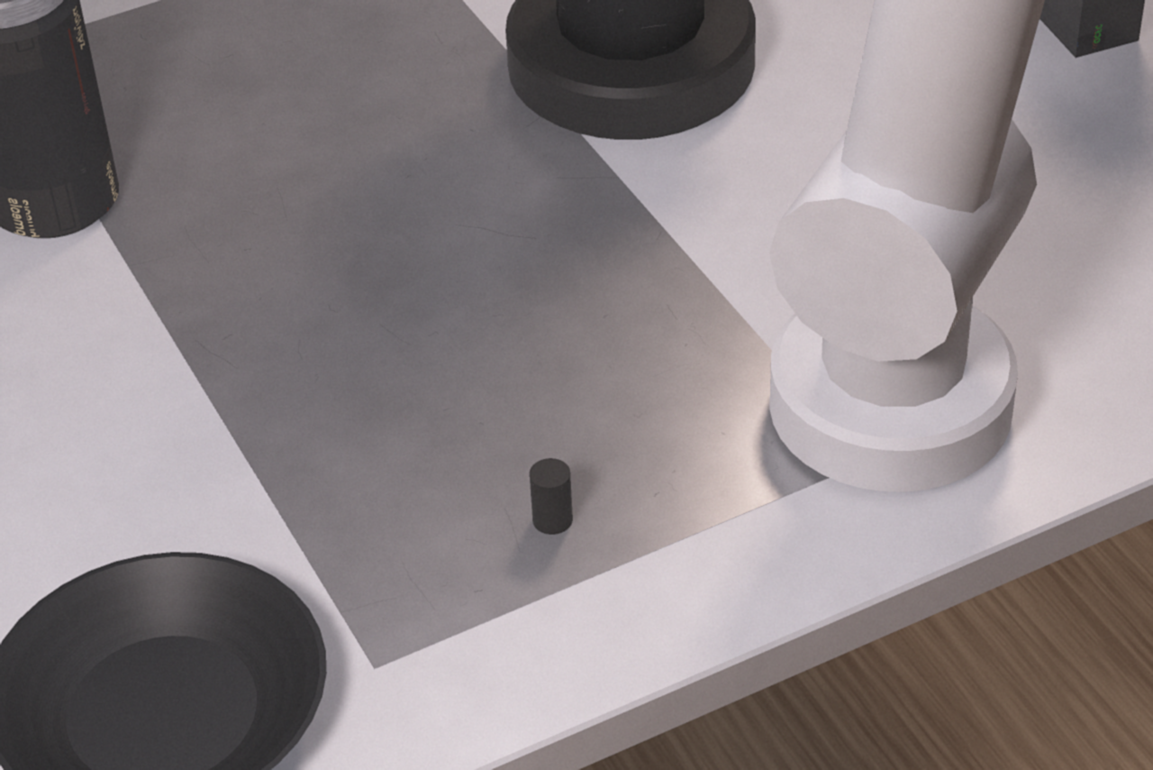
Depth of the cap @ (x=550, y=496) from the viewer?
~1096 mm
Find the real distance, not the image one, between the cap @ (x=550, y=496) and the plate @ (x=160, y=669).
~189 mm
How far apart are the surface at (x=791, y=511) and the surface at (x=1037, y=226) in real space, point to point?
~244 mm
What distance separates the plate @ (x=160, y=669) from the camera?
~1059 mm
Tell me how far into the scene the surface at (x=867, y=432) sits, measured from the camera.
~1106 mm
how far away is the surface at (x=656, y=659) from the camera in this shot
~1059 mm
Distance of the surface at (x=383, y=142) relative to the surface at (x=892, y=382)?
~362 mm
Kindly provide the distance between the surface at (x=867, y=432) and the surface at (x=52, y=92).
~445 mm
